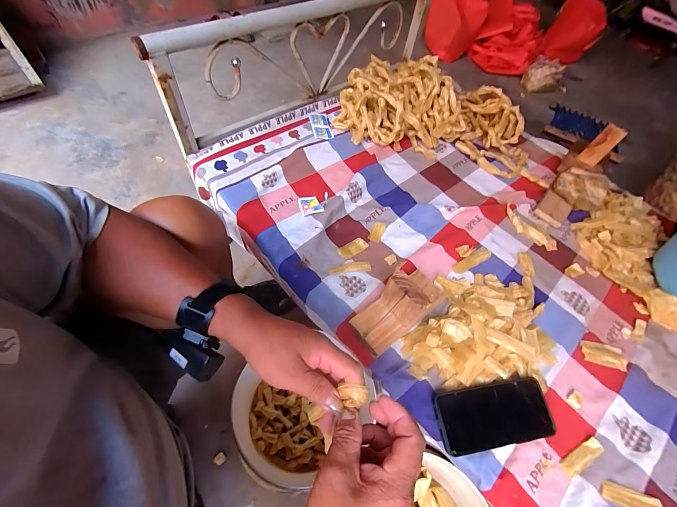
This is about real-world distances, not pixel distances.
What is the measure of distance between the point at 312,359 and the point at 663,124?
222.6 centimetres

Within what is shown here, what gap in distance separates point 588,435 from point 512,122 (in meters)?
0.671

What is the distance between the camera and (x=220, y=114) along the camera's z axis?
124.4 cm

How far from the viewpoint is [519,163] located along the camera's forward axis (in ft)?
2.429

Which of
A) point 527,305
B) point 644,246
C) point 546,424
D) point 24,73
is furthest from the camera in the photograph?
point 24,73

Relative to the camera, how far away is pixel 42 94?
3.614 ft

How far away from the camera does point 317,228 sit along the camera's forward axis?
1.865 feet

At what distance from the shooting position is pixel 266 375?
28.7 centimetres

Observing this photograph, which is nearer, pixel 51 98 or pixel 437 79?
pixel 437 79

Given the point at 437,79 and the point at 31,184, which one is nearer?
the point at 31,184

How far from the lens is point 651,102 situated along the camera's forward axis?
1618 millimetres

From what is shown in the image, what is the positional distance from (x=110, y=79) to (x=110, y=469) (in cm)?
152.3

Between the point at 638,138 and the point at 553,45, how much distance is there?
751 mm

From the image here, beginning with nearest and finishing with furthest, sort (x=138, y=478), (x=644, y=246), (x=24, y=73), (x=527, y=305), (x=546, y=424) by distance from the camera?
(x=138, y=478) < (x=546, y=424) < (x=527, y=305) < (x=644, y=246) < (x=24, y=73)

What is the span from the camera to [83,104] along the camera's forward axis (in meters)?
1.131

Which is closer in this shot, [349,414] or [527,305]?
[349,414]

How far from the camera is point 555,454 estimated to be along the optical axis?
415 mm

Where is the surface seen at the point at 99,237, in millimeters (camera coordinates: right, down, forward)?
(-247, -16, 315)

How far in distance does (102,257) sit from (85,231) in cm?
2.9

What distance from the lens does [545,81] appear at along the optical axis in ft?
5.231

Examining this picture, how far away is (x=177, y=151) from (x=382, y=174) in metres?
0.817

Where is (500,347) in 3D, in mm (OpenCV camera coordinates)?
(249, 145, 469)

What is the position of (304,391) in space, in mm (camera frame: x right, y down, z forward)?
(-32, 130, 286)
